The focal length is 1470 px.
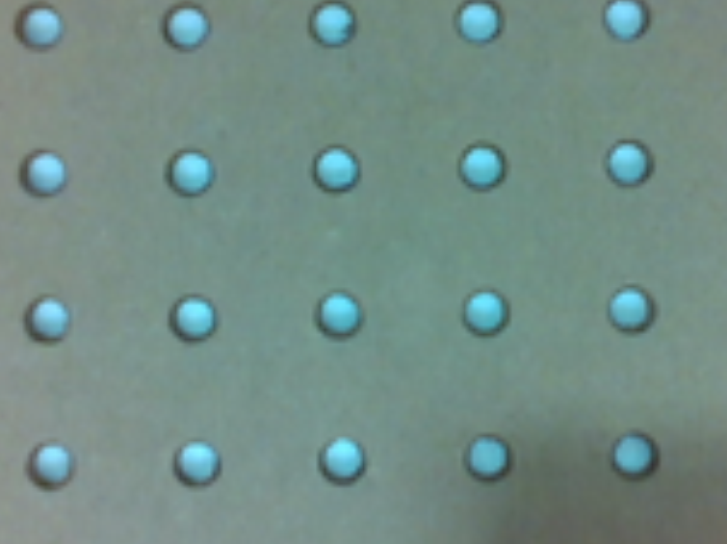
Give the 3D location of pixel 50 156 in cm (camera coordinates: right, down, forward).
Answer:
(-5.4, -2.0, 26.0)

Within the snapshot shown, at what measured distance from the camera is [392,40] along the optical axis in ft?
0.836

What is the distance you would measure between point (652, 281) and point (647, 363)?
0.014 metres

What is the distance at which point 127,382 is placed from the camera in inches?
10.16

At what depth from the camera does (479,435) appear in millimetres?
255

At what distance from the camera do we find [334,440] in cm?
25.7

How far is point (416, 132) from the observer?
0.255 meters

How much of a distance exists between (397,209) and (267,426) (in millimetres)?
44

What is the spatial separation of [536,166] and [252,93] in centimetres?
5.1

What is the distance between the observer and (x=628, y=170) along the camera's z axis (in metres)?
0.255

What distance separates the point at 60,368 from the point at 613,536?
100mm

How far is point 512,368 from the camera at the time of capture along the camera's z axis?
25.4 cm

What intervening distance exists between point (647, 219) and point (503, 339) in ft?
0.107

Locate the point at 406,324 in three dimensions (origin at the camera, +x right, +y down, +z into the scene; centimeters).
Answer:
(0.7, 0.9, 25.5)

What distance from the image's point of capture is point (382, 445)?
256mm

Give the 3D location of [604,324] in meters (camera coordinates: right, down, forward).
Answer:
(0.042, 0.009, 0.253)

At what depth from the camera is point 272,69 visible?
256mm

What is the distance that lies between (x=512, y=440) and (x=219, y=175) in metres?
0.068
